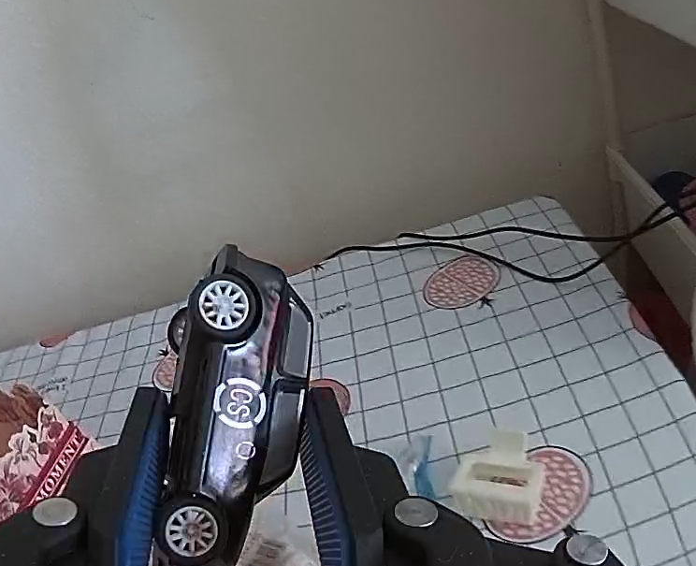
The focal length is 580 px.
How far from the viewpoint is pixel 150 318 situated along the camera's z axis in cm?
58.6

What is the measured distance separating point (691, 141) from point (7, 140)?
756mm

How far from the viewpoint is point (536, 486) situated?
299 millimetres

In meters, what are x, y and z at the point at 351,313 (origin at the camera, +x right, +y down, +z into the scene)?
(0.003, 0.027, 0.508)

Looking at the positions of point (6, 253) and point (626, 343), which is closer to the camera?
point (626, 343)

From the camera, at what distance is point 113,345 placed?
1.866 feet

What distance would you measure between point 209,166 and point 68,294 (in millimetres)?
251

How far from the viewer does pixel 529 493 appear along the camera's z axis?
0.967ft

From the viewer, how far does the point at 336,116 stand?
54.6cm

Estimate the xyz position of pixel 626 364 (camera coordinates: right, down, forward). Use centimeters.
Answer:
(20.2, 5.9, 37.6)

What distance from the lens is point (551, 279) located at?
461mm

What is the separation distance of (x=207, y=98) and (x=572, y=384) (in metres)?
0.411

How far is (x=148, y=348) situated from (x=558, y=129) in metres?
0.480

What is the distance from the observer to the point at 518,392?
1.275 ft

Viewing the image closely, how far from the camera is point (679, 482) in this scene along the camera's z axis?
0.293 metres

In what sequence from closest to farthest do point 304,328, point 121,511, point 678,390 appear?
point 121,511
point 304,328
point 678,390

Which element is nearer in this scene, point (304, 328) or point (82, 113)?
point (304, 328)

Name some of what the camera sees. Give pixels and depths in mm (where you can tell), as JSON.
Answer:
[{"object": "black cable", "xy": [506, 263]}, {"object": "black toy car", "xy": [232, 416], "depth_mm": 105}]
